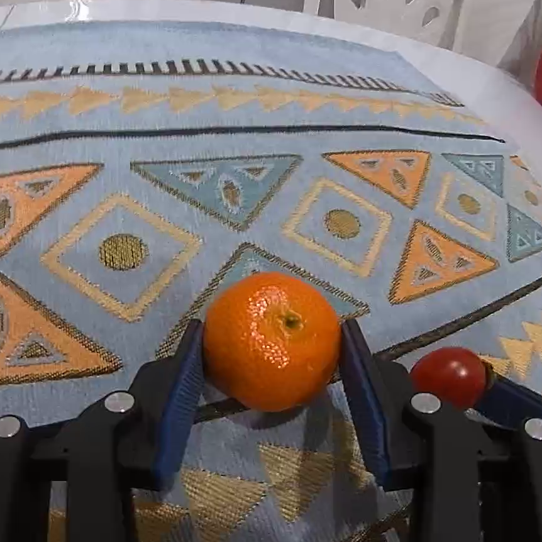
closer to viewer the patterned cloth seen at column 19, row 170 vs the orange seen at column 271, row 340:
orange
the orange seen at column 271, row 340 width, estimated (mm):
40
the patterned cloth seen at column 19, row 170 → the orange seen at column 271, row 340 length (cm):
13.3
